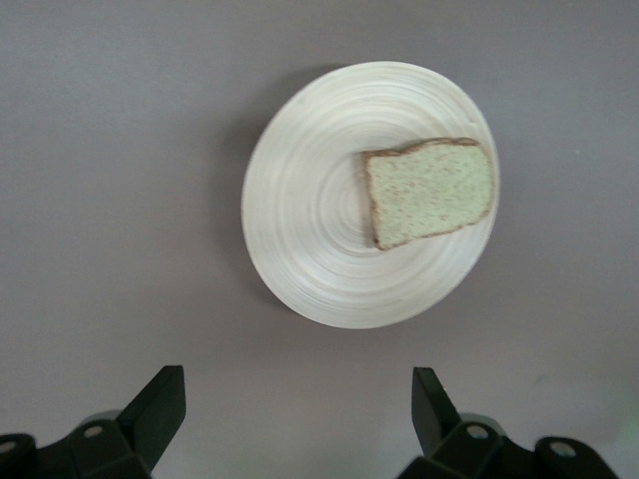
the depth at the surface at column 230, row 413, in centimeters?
about 51.8 cm
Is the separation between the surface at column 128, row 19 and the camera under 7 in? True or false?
false
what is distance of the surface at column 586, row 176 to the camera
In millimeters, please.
about 540 mm
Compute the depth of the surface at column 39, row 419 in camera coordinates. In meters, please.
about 0.453 m
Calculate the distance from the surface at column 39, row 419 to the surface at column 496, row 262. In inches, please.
about 24.3 in
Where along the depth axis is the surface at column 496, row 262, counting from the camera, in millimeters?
about 550 mm
